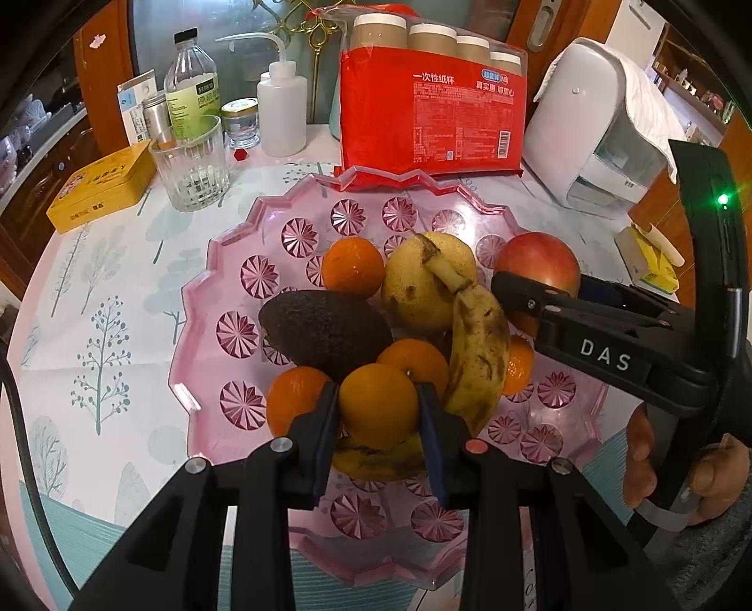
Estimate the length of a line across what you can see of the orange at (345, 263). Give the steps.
Actual span ≈ 4.2 cm
Edges: (323, 258), (384, 273)
Span in the image = √((384 − 323)² + (273 − 258)²) = 63 px
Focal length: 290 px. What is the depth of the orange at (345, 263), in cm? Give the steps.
Depth = focal length × actual span ÷ span in the image = 290 × 4.2 ÷ 63 = 19.3 cm
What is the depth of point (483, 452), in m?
0.072
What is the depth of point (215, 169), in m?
0.243
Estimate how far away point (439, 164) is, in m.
0.291
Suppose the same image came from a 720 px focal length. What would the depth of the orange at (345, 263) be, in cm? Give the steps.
Depth = focal length × actual span ÷ span in the image = 720 × 4.2 ÷ 63 = 48.0 cm
